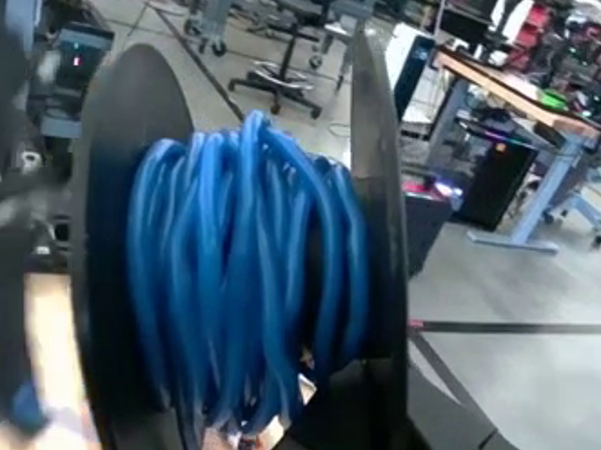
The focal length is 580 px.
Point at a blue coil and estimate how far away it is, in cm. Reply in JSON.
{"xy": [235, 193], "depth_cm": 10.2}
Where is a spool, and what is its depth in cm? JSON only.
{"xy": [135, 117], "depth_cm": 10.4}
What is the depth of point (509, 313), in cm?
251.9
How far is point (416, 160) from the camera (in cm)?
345.6
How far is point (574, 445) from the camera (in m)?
1.89
